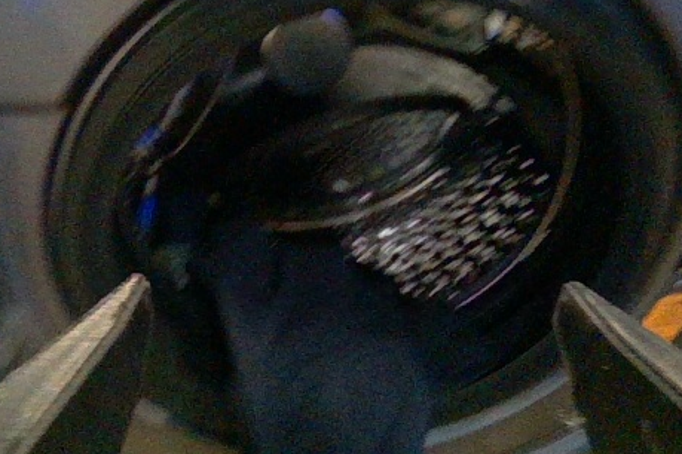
(1) Compute the up-down displacement of the garment at 321,405 from the gripper's pointing axis in the gripper frame. I need it in inches.
Solution: down by 11.5
(2) How far ahead of your fingertips is the garment at 321,405, counting only the way the gripper faces in inches? Number only.
Solution: 8.7
